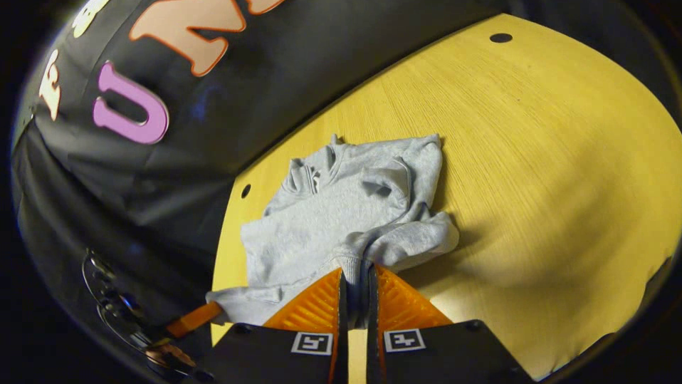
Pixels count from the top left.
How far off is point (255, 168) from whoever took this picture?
75 cm
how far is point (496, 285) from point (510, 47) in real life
50 cm
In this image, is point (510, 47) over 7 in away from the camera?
yep
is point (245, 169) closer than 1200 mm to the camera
yep
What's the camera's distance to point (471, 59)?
34 cm
